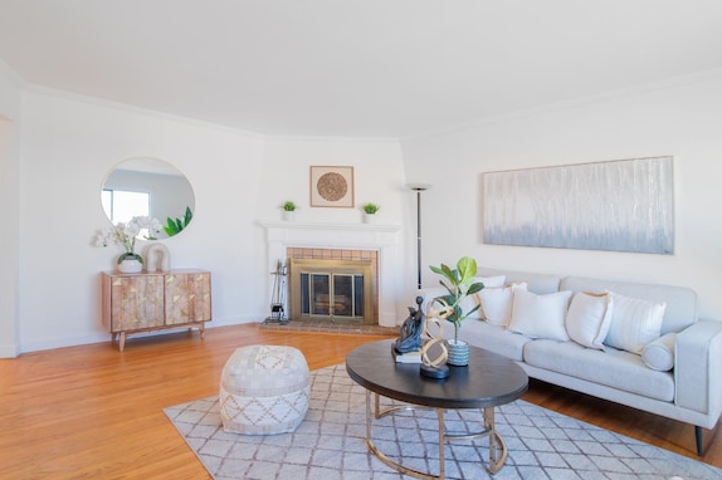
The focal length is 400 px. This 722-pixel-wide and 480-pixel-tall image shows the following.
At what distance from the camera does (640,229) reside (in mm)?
3276

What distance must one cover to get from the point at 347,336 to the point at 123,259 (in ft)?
8.49

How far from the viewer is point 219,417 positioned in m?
2.63

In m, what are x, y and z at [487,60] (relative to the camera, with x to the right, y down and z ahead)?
(0.91, -1.31, 2.91)

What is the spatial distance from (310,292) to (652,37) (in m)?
4.23

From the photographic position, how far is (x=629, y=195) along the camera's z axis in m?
3.33

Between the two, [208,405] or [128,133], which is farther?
[128,133]

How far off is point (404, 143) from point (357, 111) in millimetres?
1185

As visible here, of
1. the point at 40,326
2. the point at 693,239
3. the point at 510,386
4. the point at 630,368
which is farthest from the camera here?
the point at 40,326

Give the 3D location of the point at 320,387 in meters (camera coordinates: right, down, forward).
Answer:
(-0.33, 1.17, 3.18)

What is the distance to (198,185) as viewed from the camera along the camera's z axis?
189 inches

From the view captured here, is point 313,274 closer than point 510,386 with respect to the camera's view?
No

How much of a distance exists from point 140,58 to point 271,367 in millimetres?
2449

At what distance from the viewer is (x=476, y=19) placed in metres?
2.34

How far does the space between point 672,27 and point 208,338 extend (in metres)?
4.79

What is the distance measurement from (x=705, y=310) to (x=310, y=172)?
4.14 meters

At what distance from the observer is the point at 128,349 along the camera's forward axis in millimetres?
4036

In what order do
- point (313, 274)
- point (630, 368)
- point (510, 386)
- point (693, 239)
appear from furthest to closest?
point (313, 274), point (693, 239), point (630, 368), point (510, 386)

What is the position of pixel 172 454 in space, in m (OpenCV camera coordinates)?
(-1.05, 1.19, 2.21)

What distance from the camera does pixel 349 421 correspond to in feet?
8.66

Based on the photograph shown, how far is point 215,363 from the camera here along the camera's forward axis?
146 inches

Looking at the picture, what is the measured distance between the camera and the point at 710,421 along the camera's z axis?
2334mm

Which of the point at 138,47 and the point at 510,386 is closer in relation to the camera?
the point at 510,386
